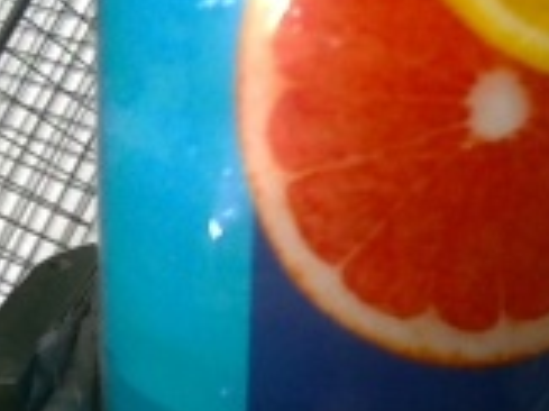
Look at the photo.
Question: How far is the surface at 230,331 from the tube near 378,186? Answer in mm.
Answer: 17 millimeters

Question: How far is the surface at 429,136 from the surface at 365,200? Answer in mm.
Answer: 7 millimeters

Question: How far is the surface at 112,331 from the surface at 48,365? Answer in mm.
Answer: 9 millimeters

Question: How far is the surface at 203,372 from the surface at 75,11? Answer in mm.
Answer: 338 millimeters

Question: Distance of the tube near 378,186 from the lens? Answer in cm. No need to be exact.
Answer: 6 centimeters

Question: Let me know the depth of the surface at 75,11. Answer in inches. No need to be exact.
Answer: 14 inches

